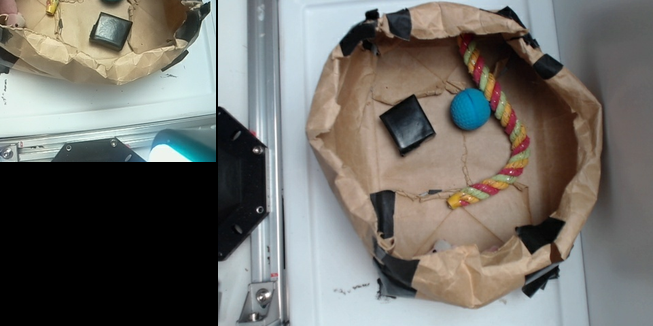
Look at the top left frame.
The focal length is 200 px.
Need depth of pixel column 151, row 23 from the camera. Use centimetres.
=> Looks like 31.0 cm.
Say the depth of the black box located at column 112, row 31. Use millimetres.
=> The depth is 281 mm.
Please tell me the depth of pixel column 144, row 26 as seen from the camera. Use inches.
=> Maybe 12.1 in.
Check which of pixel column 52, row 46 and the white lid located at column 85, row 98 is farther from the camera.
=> Looks like the white lid located at column 85, row 98.
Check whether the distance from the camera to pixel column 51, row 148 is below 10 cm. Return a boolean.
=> false
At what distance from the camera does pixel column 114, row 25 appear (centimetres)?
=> Somewhere near 28.2 cm.
